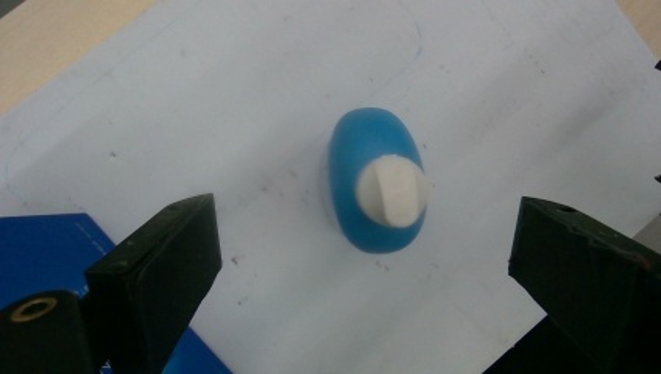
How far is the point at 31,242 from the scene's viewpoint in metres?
0.239

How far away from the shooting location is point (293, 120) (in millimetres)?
341

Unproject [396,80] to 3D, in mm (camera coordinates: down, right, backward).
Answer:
(-111, 68, -349)

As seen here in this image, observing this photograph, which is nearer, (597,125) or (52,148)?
(52,148)

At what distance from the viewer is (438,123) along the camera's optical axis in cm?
35.3

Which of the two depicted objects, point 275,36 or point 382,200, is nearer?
point 382,200

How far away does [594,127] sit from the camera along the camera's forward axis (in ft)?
1.202

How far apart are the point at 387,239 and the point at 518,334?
11.43 inches

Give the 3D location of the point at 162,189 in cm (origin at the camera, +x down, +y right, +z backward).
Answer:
(0.2, -16.5, -33.1)

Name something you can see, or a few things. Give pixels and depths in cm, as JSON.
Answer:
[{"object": "bottle", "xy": [378, 181], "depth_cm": 15.1}]

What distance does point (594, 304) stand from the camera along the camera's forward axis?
0.231ft

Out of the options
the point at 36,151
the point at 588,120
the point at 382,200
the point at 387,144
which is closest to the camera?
the point at 382,200

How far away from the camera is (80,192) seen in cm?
32.5

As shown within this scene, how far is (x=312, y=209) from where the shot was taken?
342 millimetres

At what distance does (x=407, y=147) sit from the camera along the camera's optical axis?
182 millimetres

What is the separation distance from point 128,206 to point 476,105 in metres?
0.368

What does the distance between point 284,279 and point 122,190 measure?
18.1 centimetres

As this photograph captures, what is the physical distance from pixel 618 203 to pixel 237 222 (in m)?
0.410
